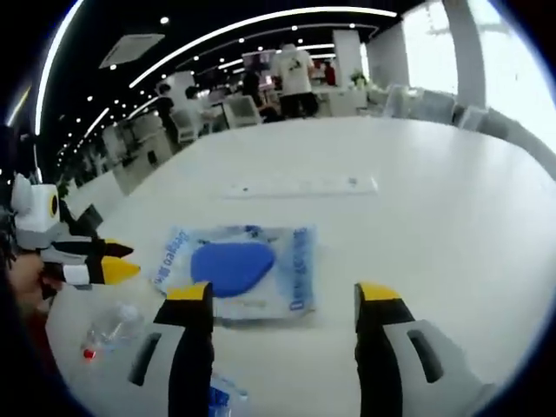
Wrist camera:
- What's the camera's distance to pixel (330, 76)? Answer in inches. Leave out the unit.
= 158.9
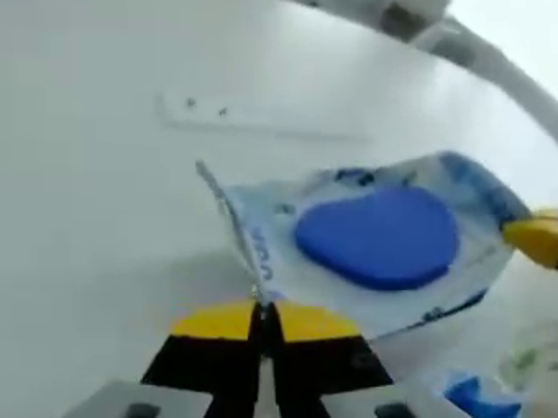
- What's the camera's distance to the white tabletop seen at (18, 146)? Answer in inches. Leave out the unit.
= 7.8
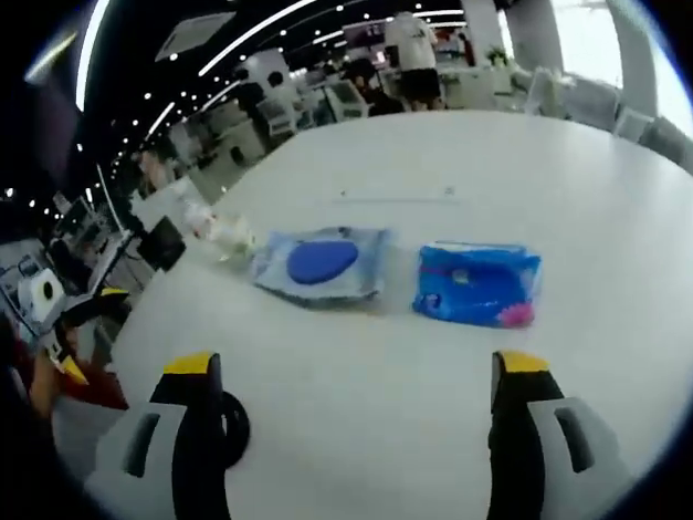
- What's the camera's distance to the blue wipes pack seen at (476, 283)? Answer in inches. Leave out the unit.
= 8.3
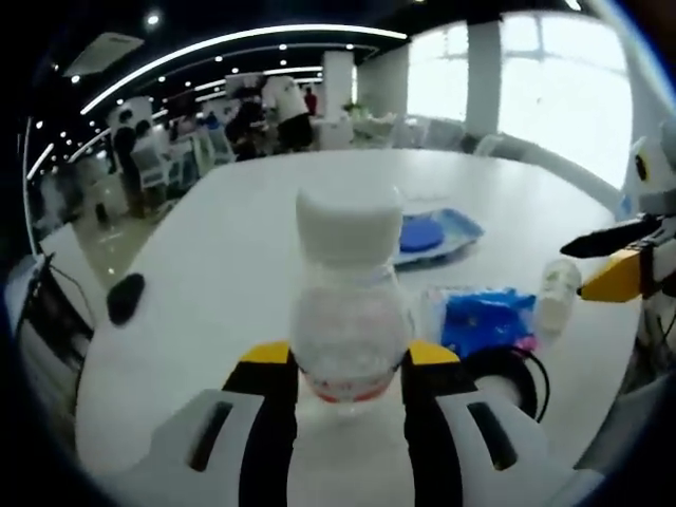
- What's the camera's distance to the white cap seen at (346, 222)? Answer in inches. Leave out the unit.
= 2.4
